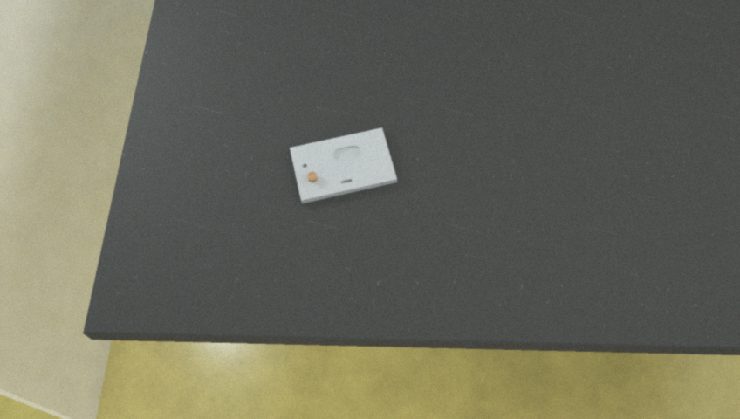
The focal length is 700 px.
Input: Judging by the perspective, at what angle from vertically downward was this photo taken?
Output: 26 degrees.
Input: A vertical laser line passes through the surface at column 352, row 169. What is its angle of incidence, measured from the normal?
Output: 0 degrees.
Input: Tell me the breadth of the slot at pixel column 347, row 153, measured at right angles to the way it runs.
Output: 2 centimetres.
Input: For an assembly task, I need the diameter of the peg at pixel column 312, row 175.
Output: 1 centimetre.
